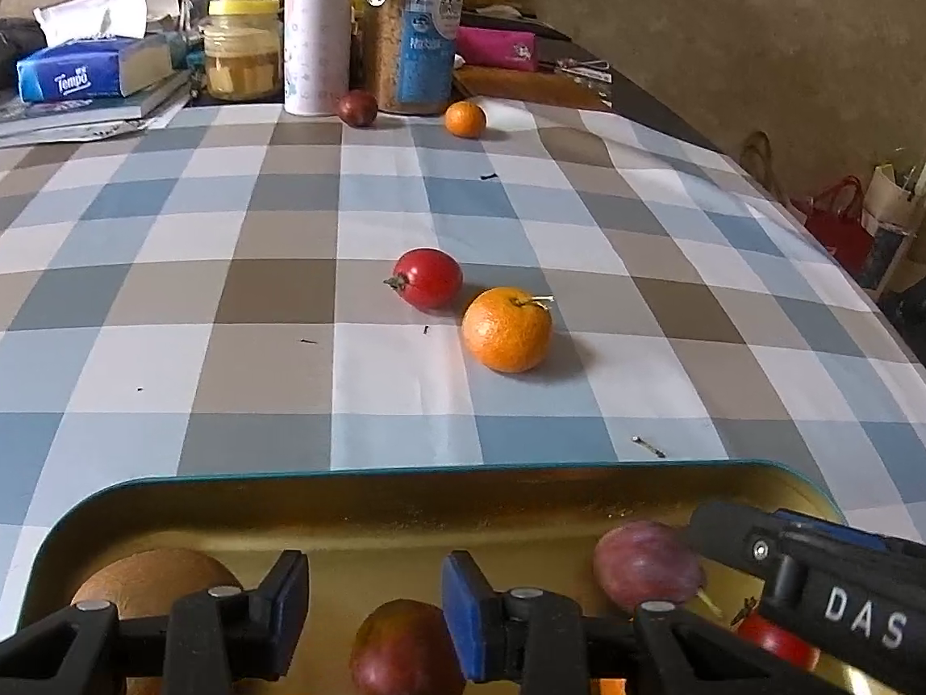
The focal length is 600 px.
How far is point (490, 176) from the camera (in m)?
0.448
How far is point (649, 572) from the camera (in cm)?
18.5
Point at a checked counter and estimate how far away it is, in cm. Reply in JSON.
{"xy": [132, 301], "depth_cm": 31.3}
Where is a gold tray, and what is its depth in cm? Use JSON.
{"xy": [456, 476], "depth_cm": 20.4}
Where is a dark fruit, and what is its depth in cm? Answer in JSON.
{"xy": [357, 109], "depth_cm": 49.1}
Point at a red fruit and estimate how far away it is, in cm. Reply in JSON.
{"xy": [429, 279], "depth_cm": 30.1}
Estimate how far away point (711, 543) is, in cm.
15.7
